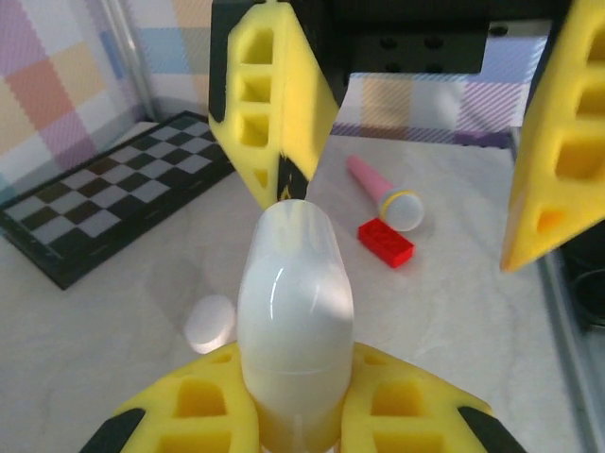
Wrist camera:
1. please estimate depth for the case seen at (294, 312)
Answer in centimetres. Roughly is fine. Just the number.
6
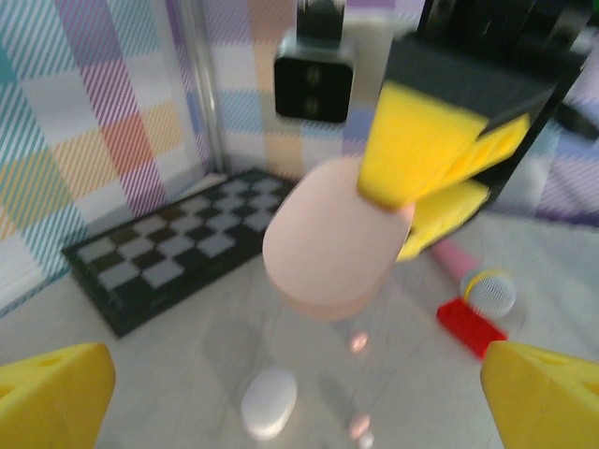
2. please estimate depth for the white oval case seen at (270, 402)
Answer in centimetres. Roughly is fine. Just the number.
31
